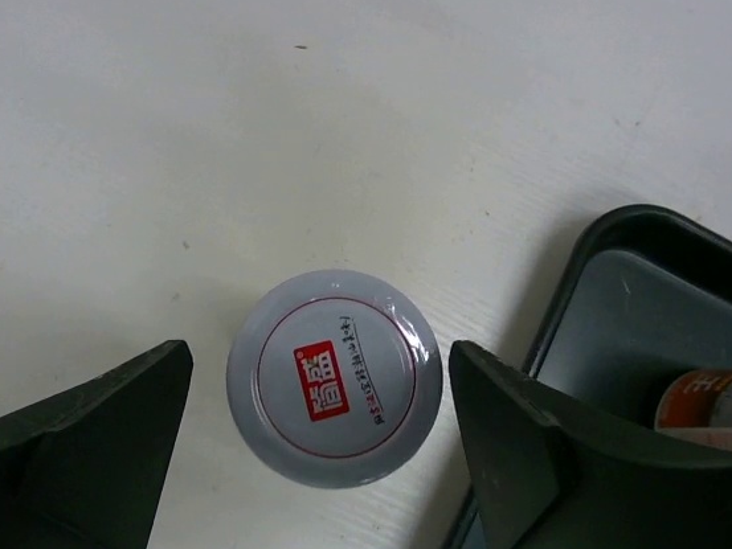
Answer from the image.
Is point (520, 163) or is point (270, 437) the farther one from the camera?
Answer:
point (520, 163)
Could you estimate how far point (411, 273) is from the camera?
Answer:
249 mm
depth from camera for point (497, 131)
Answer:
268 mm
How far back from the lens is point (16, 3)?
Answer:
244 mm
Determine whether point (506, 535) or point (343, 523) is closer to the camera.
Answer:
point (506, 535)
How far do you reckon point (16, 3) is from point (506, 535)?
Answer:
305 mm
